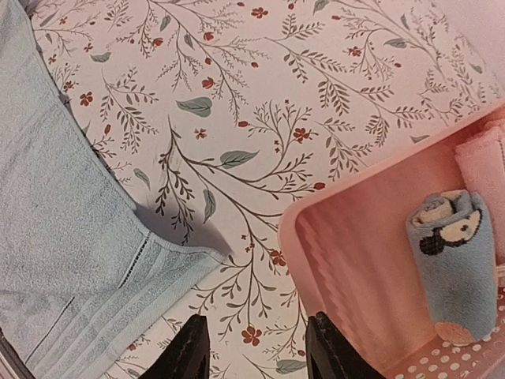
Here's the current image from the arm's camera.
**Should the hand be moved left or right to match up with the towel located at (x=88, y=278)?
A) right
B) left**
B

**Please report the distance between the fingertips and the pink basket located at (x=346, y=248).
A) 0.05 m
B) 0.14 m
C) 0.08 m
D) 0.03 m**
B

**Quick check: fingertips to the towel located at (x=88, y=278), along the approach axis, how far?
A) 0.19 m
B) 0.09 m
C) 0.05 m
D) 0.38 m**
B

